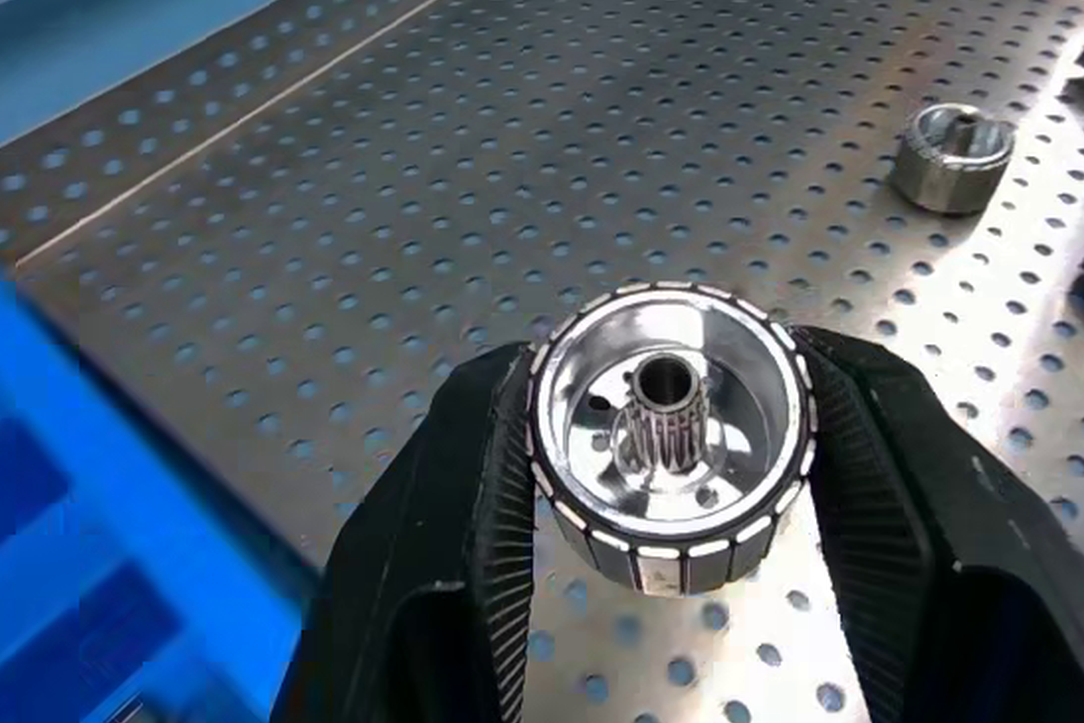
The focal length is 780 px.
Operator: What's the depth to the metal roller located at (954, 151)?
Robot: It's about 27 cm away.
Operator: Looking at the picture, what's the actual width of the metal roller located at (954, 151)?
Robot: It measures about 3 cm.
